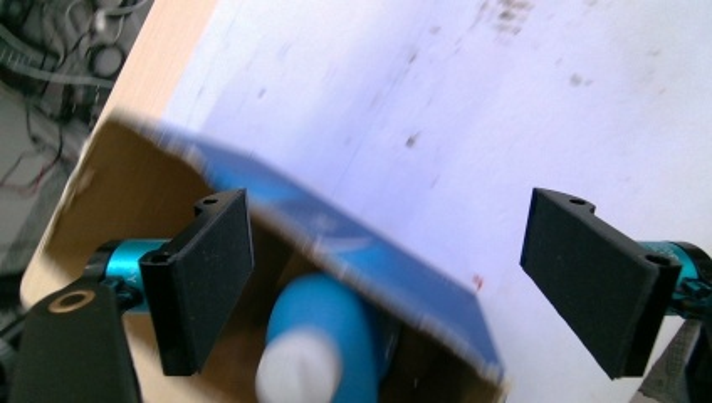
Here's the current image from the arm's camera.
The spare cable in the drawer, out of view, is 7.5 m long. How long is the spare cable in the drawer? 7.5 m
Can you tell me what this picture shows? It shows a gripper's two black jaws above an open cardboard box holding a blue object with a white end, on a pale, marked surface with cables off to one side.
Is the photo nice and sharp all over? No, much of it looks blurry, including the box and what's inside it.
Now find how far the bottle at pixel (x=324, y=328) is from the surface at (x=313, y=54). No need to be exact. around 28 cm
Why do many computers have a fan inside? A fan moves air through the computer to carry heat away from its parts.
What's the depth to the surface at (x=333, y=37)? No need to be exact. around 35 cm
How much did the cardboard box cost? The photo can't tell me that.
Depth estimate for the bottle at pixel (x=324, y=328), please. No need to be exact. around 15 cm
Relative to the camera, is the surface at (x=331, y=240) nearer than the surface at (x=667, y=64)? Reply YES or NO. YES
